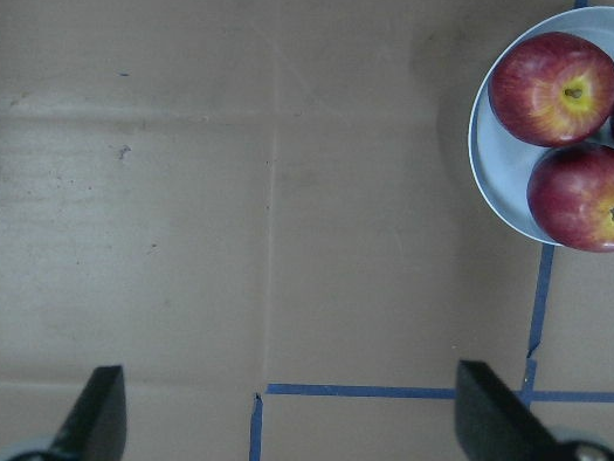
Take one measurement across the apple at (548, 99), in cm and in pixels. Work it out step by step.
Real size: about 7.5 cm
Edges: (527, 141), (579, 38)
Size in pixels = sqrt((579 - 527)^2 + (141 - 38)^2) = 115 px
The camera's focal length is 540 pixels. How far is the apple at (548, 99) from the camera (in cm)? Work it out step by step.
Distance = focal length * real size / size in pixels = 540 * 7.5 / 115 = 35.2 cm
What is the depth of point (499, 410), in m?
0.118
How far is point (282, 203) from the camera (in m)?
0.449
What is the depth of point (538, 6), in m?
0.417
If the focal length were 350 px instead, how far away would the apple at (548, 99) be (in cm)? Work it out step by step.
Distance = focal length * real size / size in pixels = 350 * 7.5 / 115 = 22.8 cm
